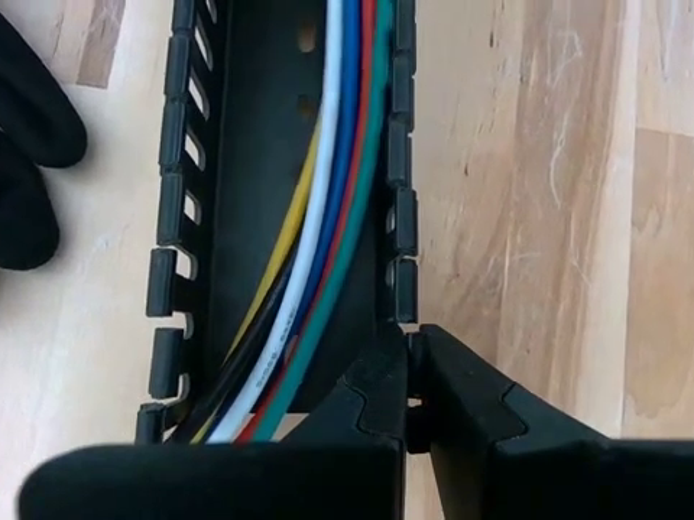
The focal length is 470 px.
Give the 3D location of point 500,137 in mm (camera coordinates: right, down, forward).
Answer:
(53, -42, 157)

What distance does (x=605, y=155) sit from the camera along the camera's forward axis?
0.16 meters

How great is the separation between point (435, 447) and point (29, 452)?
12.1 cm

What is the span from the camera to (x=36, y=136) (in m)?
0.14

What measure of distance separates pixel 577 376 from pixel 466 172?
7.6cm

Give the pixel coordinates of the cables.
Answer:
(331,217)

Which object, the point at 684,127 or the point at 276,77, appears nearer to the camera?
the point at 276,77

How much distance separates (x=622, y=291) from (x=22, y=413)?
7.48 inches

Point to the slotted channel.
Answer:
[182, 215]

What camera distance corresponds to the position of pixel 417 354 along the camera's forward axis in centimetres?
9.2

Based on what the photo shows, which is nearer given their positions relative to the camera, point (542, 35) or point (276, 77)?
point (276, 77)

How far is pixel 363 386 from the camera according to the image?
0.236 ft

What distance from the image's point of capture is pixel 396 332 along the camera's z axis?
97 mm

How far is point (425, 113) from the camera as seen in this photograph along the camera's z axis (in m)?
0.16

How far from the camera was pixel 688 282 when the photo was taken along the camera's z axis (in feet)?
0.51

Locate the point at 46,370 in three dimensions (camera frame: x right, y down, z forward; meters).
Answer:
(-0.088, 0.032, 0.140)

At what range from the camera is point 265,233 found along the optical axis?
130mm

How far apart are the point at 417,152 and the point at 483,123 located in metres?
0.03
